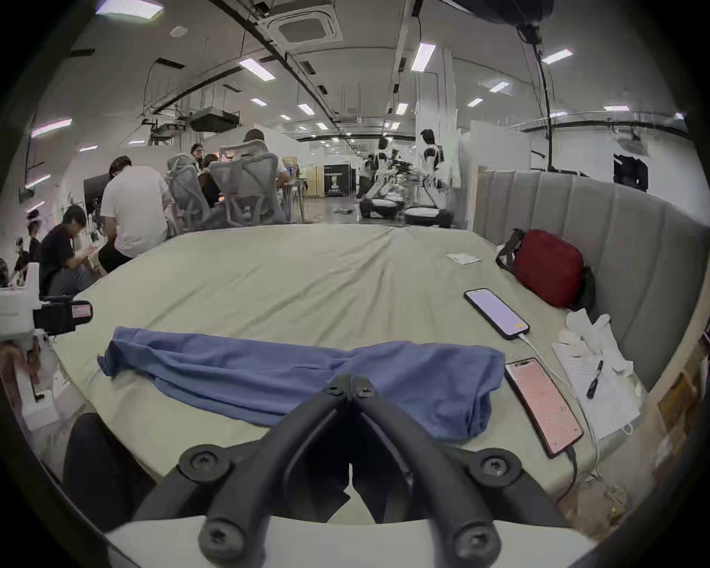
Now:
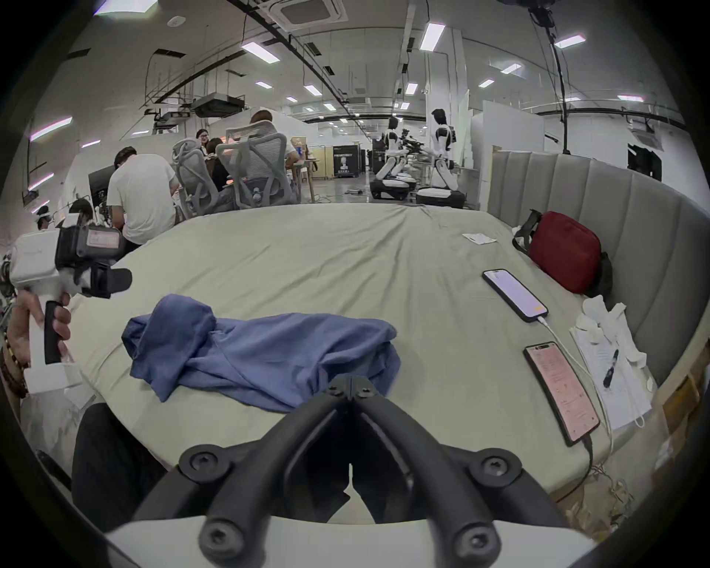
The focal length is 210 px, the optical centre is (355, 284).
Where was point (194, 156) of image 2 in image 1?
[188, 172]
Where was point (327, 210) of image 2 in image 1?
[315, 232]
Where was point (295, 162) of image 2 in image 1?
[286, 181]
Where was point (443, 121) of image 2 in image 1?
[431, 141]
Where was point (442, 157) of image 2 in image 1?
[430, 177]
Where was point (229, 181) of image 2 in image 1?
[220, 198]
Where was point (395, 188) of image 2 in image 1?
[384, 208]
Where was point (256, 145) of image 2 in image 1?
[248, 164]
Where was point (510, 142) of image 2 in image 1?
[496, 161]
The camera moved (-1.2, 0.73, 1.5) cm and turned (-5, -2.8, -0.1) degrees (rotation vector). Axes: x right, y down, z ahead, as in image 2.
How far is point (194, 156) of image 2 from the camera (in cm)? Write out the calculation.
Same point in image 1: (188, 172)
Lens distortion: too large to triangulate
Estimated depth ~ 118.8 cm
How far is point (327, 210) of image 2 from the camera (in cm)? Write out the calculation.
Same point in image 1: (315, 232)
Lens distortion: small
Corrected for the turn = (315, 232) rotated by (5, 2.8, 0.1) degrees = (325, 213)
Shift in y = 213 - 210 = 3 px, too small to triangulate
Estimated depth ~ 90.8 cm
